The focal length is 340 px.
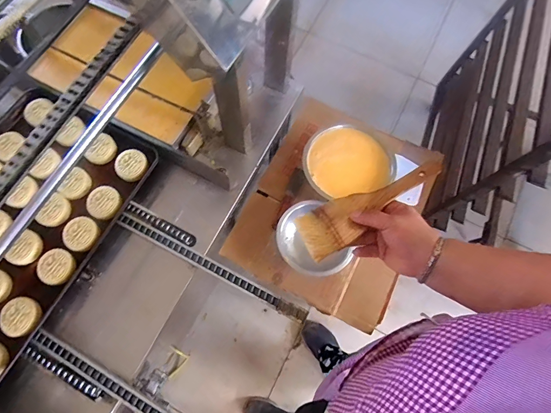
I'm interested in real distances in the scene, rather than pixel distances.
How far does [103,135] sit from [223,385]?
966mm

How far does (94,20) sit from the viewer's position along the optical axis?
2.923 feet

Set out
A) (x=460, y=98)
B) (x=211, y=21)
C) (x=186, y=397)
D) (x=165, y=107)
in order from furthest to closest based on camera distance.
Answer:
1. (x=460, y=98)
2. (x=186, y=397)
3. (x=165, y=107)
4. (x=211, y=21)

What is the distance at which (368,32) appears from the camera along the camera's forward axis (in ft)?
5.837

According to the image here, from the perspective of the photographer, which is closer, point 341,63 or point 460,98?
point 460,98

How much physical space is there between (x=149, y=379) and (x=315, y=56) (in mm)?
1569

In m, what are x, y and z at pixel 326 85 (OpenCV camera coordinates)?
(0.246, -0.598, 1.726)

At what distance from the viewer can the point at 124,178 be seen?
2.444 feet

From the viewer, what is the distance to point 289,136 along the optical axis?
1.005 m

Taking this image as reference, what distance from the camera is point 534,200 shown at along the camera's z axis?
154.9cm

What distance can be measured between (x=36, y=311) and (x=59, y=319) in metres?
0.046

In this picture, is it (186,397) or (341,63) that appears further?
(341,63)

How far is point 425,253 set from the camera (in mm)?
454

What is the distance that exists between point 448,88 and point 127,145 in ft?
4.681

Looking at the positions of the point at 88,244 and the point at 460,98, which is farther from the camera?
the point at 460,98

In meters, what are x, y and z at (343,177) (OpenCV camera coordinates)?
(0.175, -0.077, 0.916)

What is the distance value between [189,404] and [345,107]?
1472mm

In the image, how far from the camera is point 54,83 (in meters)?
0.775

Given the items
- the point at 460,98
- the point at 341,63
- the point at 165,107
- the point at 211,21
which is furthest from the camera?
the point at 341,63

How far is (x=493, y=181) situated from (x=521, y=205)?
0.891 metres

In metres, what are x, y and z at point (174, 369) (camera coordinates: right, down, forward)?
(-0.374, 0.598, 1.228)

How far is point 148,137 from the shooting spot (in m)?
0.758

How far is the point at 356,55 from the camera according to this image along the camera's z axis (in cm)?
175.2
